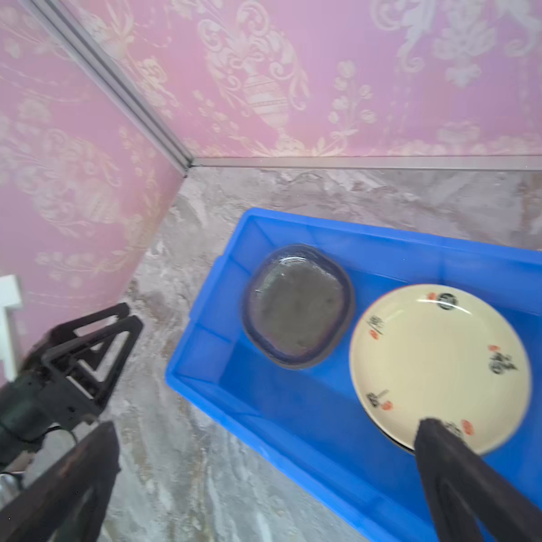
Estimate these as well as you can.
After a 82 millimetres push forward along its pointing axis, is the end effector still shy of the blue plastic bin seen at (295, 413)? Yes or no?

yes

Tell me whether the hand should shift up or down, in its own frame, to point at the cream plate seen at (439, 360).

down

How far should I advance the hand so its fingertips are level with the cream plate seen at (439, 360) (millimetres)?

roughly 176 millimetres

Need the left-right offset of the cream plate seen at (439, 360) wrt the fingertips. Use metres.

right by 0.177 metres

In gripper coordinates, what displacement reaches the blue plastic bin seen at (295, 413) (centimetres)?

right by 3.7 centimetres, then down by 23.3 centimetres, then forward by 19.9 centimetres

